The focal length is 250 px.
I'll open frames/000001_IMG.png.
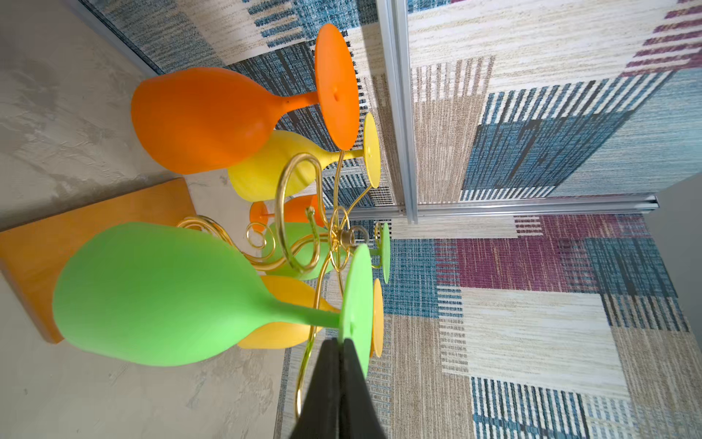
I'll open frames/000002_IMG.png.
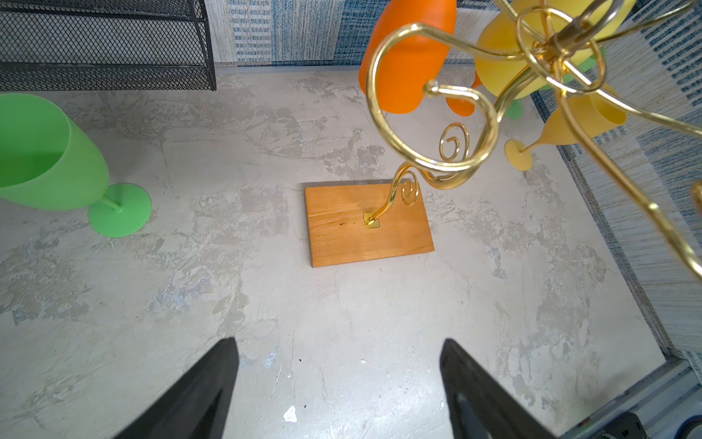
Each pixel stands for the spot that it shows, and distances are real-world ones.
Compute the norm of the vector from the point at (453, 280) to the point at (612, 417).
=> 35.3 centimetres.
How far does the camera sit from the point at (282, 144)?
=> 43.8 centimetres.
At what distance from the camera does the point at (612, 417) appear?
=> 43.1 centimetres.
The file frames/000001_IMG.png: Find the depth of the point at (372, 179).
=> 26.8 centimetres.
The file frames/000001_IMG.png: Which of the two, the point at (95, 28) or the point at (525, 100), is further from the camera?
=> The point at (525, 100).
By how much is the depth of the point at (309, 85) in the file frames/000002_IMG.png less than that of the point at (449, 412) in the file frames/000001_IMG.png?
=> 10.9 centimetres.
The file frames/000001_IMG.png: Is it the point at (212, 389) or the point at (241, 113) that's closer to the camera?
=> The point at (241, 113).
